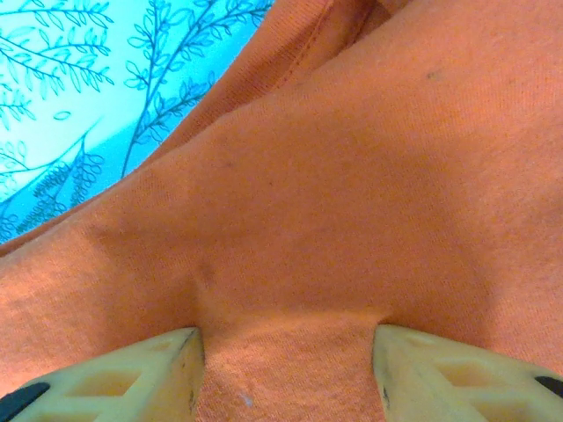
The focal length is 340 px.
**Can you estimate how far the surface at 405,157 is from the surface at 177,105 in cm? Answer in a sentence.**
A straight line from the surface at 177,105 to the surface at 405,157 would be 6.5 cm long.

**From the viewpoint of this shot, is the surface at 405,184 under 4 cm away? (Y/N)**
N

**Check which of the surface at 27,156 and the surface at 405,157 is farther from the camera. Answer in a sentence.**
Between the surface at 27,156 and the surface at 405,157, the one lying at greater depth is the surface at 27,156.

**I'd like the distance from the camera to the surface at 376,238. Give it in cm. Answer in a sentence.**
The distance from the camera to the surface at 376,238 is 8.6 cm.

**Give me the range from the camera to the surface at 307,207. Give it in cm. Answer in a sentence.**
Measured from the camera, the surface at 307,207 is 8.7 cm away.

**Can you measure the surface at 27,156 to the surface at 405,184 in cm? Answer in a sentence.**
The real-world distance between the surface at 27,156 and the surface at 405,184 is approximately 11.2 cm.

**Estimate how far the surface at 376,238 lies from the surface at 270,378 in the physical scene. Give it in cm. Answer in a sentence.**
Between the surface at 270,378 and the surface at 376,238, the distance is 4.7 cm.

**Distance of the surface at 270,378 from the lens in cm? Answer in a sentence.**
In camera coordinates, the surface at 270,378 has a depth of 9.2 cm.

